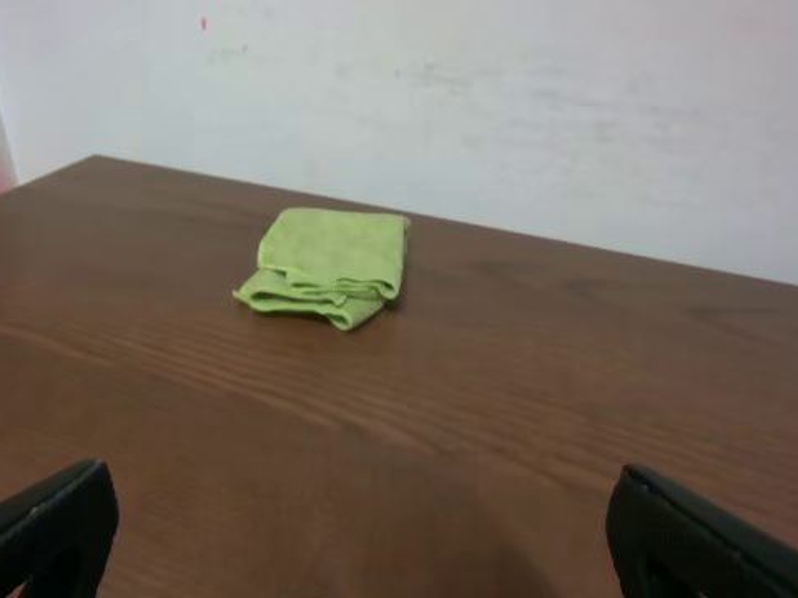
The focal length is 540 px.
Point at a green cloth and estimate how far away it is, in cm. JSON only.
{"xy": [330, 251], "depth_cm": 45.0}
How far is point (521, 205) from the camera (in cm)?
61.3
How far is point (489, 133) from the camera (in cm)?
58.9
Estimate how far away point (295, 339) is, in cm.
41.0
